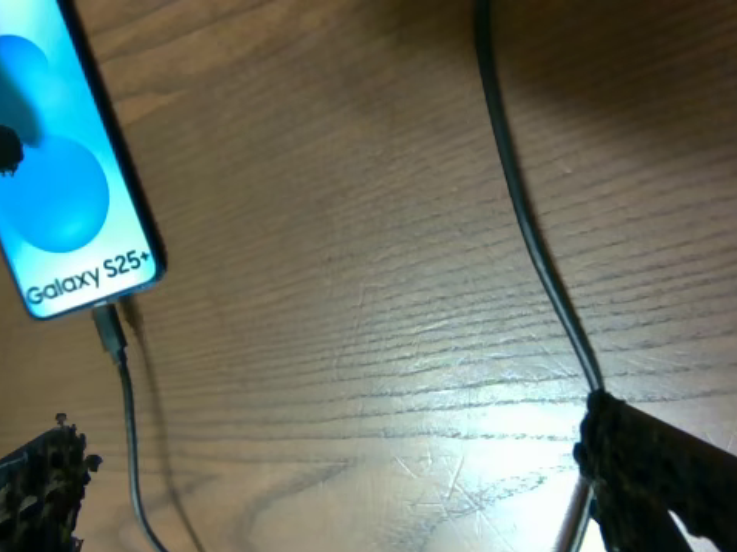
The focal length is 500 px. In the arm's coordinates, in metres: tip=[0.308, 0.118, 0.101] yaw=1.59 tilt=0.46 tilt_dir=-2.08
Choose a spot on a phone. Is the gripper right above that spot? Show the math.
Phone: at (5, 51)
Where the gripper would land: (426, 313)
Offset right in the image ≈ -0.197 m
Offset up in the image ≈ 0.109 m
Image right, in the arm's axes = (cos(yaw), sin(yaw)) = (cos(1.59), sin(1.59)) = (-0.019, 1.000)
Image up, in the arm's axes = (-sin(yaw), cos(yaw)) = (-1.000, -0.019)
Move = offset right * image right + offset up * image up = -0.197 * (-0.019, 1.000) + 0.109 * (-1.000, -0.019) = (-0.105, -0.199) m
Goal = tip + move = (0.308, 0.118) + (-0.105, -0.199) = (0.203, -0.081) m
Length of the move = sqrt((-0.105)^2 + (-0.199)^2) = 0.225 m
Lined up (within 0.02 m)? 0.225 >= 0.02, so no
